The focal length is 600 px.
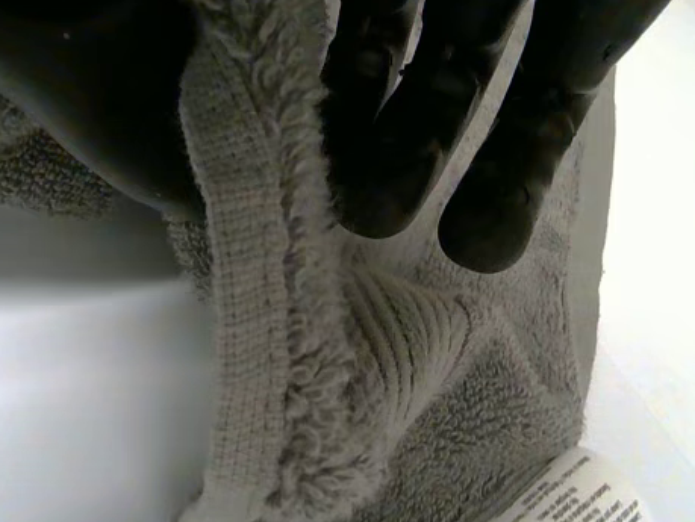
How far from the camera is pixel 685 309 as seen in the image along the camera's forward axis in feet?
0.909

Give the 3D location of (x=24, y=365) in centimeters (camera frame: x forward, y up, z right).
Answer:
(14.5, -2.7, -8.2)

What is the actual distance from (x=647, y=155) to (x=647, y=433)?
176 millimetres

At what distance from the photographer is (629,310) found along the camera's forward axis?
26.3 centimetres

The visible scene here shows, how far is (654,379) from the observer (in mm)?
247

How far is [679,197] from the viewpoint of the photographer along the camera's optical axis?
331mm

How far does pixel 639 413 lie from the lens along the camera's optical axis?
0.766 feet

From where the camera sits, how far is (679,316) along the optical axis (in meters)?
0.272

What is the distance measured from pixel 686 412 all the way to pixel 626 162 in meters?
0.141

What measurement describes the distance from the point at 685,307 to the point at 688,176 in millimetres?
106

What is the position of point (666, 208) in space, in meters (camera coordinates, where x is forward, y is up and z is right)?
(0.320, 0.027, 0.164)

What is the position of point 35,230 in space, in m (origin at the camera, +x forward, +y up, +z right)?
(0.161, 0.009, -0.088)

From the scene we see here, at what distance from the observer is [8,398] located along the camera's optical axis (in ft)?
0.461

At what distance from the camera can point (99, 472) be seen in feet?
0.459

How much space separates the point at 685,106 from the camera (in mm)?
404
